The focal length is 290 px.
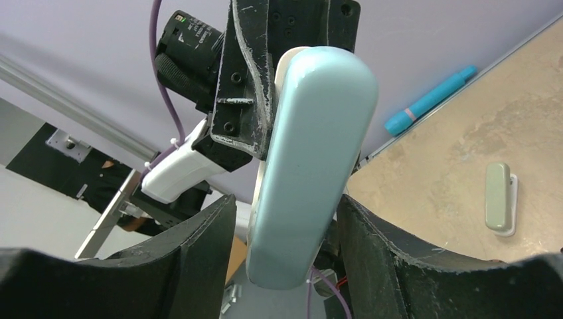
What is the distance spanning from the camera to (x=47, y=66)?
1.974 ft

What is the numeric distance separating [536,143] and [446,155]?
143mm

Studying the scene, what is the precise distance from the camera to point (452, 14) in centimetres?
59.2

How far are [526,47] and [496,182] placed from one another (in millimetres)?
346

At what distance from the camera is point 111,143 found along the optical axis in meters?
0.71

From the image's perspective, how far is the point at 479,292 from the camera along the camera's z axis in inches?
1.70

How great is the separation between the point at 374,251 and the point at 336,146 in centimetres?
3.3

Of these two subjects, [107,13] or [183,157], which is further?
[107,13]

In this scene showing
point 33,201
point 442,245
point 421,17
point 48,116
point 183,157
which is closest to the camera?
point 183,157

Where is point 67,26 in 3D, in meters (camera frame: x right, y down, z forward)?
(-0.429, -0.267, 0.557)

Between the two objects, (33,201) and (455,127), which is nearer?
(455,127)

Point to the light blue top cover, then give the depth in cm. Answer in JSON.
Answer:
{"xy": [312, 153], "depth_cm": 9.2}

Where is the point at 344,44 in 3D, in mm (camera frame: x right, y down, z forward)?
(34, -71, 171)

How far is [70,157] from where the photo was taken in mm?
1024

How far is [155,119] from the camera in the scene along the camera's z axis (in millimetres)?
689

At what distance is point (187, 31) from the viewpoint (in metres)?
0.24

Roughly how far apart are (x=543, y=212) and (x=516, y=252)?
0.227 feet

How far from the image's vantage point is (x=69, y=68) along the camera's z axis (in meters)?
0.61
